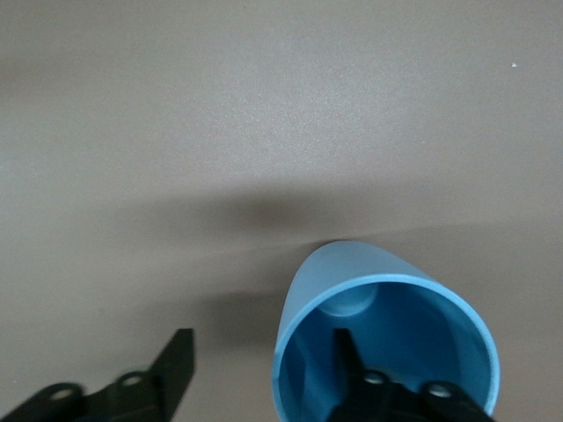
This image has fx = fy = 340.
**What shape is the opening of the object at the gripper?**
Round

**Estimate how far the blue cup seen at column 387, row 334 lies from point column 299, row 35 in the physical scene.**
Approximately 0.180 m

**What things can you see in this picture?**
A blue cup and black gripper fingers

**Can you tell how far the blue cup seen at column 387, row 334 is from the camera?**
Approximately 0.197 m

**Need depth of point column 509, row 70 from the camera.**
Approximately 0.196 m

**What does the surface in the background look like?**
A plain, smooth greyish surface

